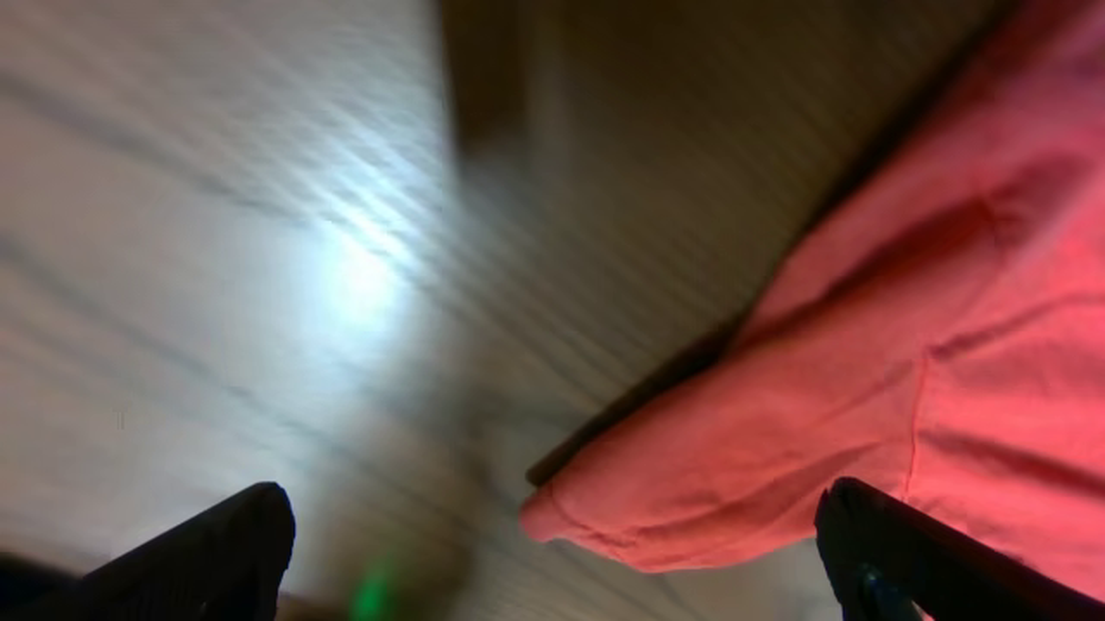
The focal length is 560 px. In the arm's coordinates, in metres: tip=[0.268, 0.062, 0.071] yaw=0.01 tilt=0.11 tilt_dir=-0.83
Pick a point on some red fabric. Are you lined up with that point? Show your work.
Red fabric: at (907, 378)
Where the gripper would land: (533, 277)
Offset right in the image ≈ 0.130 m
Offset up in the image ≈ -0.040 m
Image right, in the arm's axes = (cos(yaw), sin(yaw)) = (cos(0.01), sin(0.01)) = (1.000, 0.010)
Image up, in the arm's axes = (-sin(yaw), cos(yaw)) = (-0.010, 1.000)
Move = offset right · image right + offset up · image up = 0.130 · (1.000, 0.010) + (-0.040) · (-0.010, 1.000) = (0.130, -0.039) m
Target = tip + move = (0.268, 0.062) + (0.130, -0.039) = (0.398, 0.023) m
Length of the move = √(0.130² + (-0.039)²) = 0.136 m
Lined up (within 0.02 m)? 0.136 ≥ 0.02, so no
